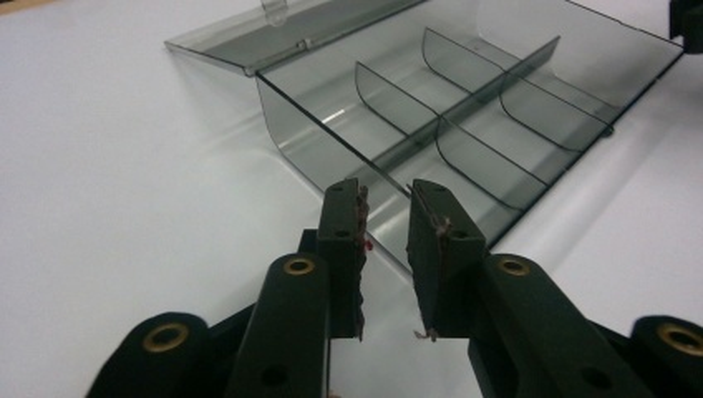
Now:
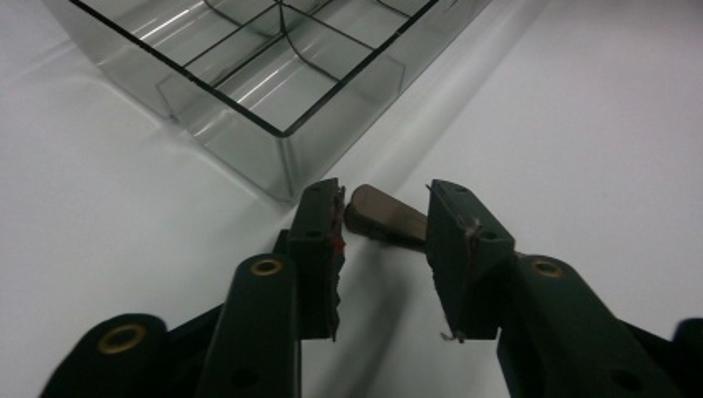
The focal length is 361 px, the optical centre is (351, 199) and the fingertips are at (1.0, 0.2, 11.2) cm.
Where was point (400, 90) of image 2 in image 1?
[538, 199]
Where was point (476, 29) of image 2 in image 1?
[598, 150]
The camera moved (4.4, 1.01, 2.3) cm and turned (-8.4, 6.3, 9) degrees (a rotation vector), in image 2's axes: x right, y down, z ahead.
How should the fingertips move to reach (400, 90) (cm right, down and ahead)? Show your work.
Same point in image 1: (538, 199)
Lens distortion: small
Corrected for the turn = (538, 199) rotated by (8.4, -6.3, -9) degrees = (487, 122)
Shift in x = 487 - 400 = 87 px
Pixels from centre = 487 - 351 = 136 px
Depth = (focal length * move right - pixels from centre * move ahead) / shift = (361 * 4.4 - 136 * 2.3) / 87 = (1588.4 - 312.8) / 87 = 1275.6 / 87 = 14.7 cm
Right of the camera = (x - centre x) * depth / focal length = (400 - 351) * 14.7 / 361 = 2.0 cm
Down from the camera = (y - centre y) * depth / focal length = (90 - 199) * 14.7 / 361 = -4.4 cm
Offset = (right, down, depth) - fingertips = (2.0, -4.4, 14.7) - (1.0, 0.2, 11.2) = (1.0, -4.6, 3.5) cm
Between the fingers? no
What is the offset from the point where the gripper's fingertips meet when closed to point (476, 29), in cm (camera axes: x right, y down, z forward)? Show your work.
Same point in image 1: (598, 150)
Lens distortion: small
Corrected for the turn = (598, 150) rotated by (8.4, -6.3, -9) degrees = (537, 65)
Shift in x = 537 - 476 = 61 px
Pixels from centre = 537 - 351 = 186 px
Depth = (focal length * move right - pixels from centre * move ahead) / shift = (361 * 4.4 - 186 * 2.3) / 61 = (1588.4 - 427.8) / 61 = 1160.6 / 61 = 19.0 cm
Right of the camera ~ 6.6 cm
Down from the camera ~ -9.1 cm
Offset = (right, down, depth) - fingertips = (6.6, -9.1, 19.0) - (1.0, 0.2, 11.2) = (5.6, -9.3, 7.8) cm
Between the fingers? no
